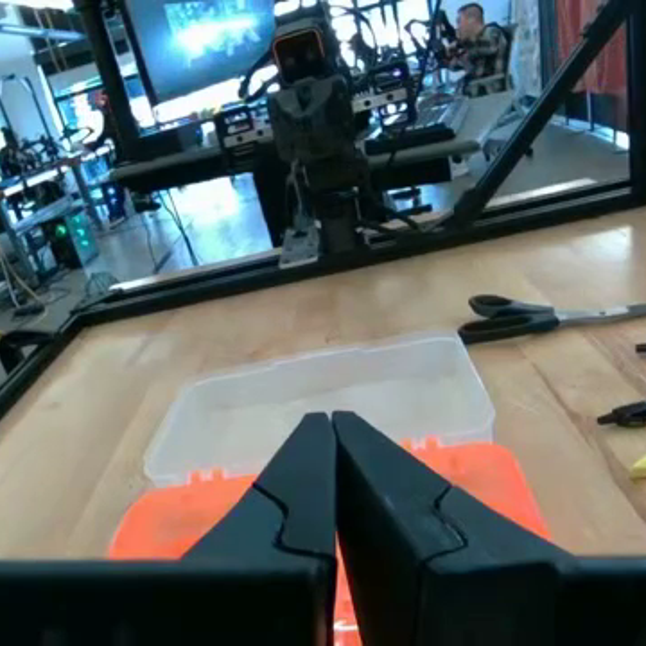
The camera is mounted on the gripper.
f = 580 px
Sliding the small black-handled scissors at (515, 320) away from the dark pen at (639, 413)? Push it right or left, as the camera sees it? left
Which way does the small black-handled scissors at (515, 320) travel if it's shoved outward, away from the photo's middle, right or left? right
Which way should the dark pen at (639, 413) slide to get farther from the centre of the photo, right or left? right
